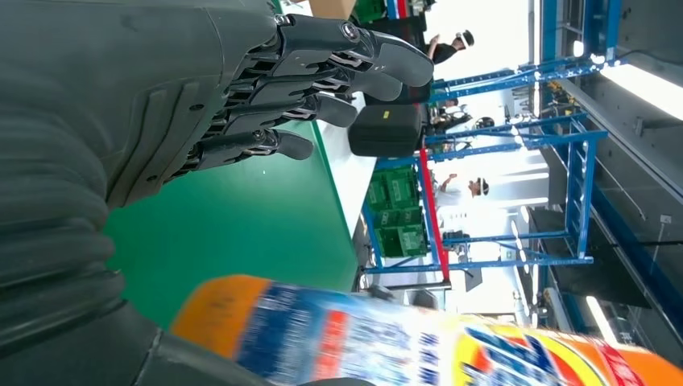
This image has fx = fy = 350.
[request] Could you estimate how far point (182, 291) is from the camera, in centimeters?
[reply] 40.0
